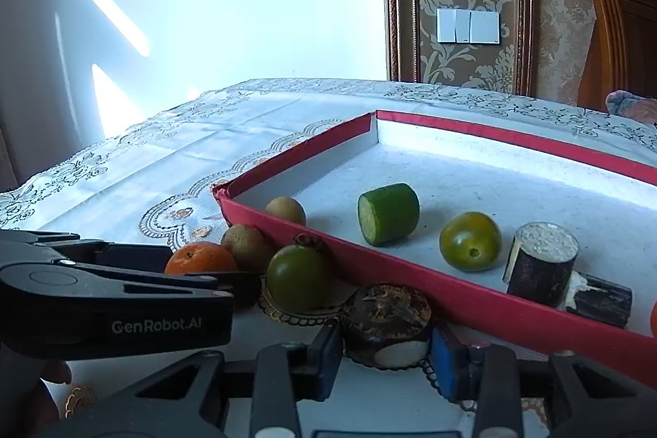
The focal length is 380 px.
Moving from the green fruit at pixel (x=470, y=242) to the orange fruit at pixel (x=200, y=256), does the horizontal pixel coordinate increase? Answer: No.
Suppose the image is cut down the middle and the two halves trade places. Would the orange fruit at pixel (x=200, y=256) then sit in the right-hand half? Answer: Yes.
